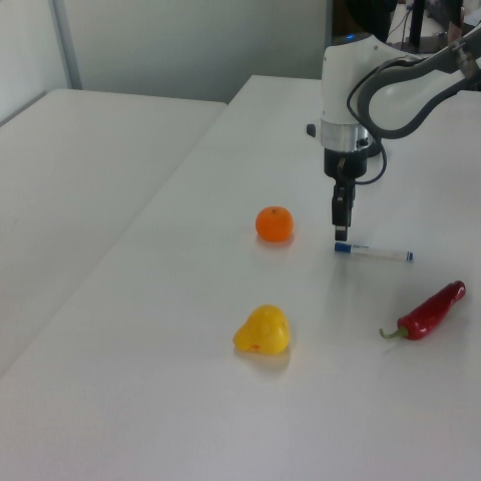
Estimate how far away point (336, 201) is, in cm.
104.4
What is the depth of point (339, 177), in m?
1.053
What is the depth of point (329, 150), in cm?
105.9
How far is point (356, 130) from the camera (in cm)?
100.2
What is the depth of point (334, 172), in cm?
105.5
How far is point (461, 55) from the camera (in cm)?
82.6
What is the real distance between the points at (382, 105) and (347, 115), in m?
0.121
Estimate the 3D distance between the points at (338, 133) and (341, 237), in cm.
20.0
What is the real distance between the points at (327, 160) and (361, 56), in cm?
18.7
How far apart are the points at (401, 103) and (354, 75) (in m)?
0.123
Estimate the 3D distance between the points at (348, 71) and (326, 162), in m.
0.168
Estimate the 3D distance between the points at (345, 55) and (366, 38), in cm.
4.1
